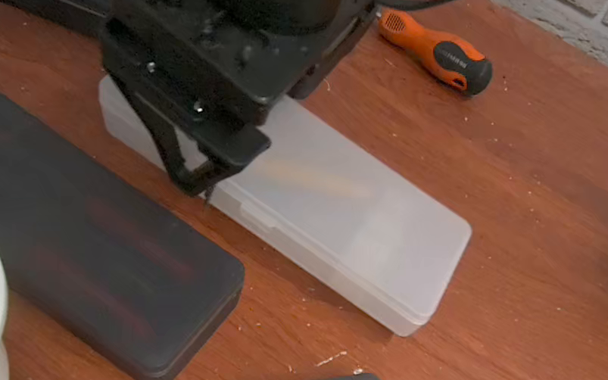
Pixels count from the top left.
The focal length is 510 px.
Operator: The spot at pixel (62, 8) or the spot at pixel (148, 41), farther from camera?
Robot: The spot at pixel (62, 8)
Operator: Calculate the distance from the spot at pixel (188, 353) to the spot at pixel (157, 58).
Robot: Roughly 11.7 cm
Operator: What distance is there between the spot at pixel (519, 194) and the spot at pixel (566, 71)?
Robot: Roughly 19.2 cm
Operator: What depth does the camera see the spot at pixel (566, 71) at?
Robot: Roughly 50.3 cm
Operator: Tell me how far into the scene the spot at pixel (188, 353) sits, measured from the camera.
Robot: Roughly 23.0 cm
Operator: Could you tell me how far apart the spot at pixel (148, 41) and the spot at pixel (366, 99) really are?
Robot: Roughly 21.8 cm
Operator: For this image, determine the depth of the spot at pixel (366, 99).
Robot: Roughly 40.3 cm
Operator: From where this photo was taken, how far away is the spot at pixel (157, 58)?
Robot: Roughly 21.6 cm
